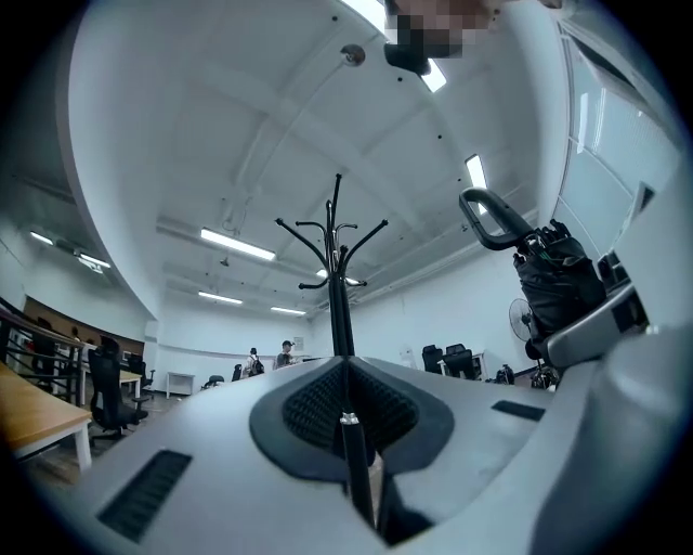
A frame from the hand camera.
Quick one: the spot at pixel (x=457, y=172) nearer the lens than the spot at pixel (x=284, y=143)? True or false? false
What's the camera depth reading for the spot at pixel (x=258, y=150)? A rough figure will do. 140 centimeters
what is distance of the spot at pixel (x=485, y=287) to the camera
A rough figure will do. 263 centimeters
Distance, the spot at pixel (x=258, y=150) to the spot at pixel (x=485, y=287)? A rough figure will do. 420 centimeters
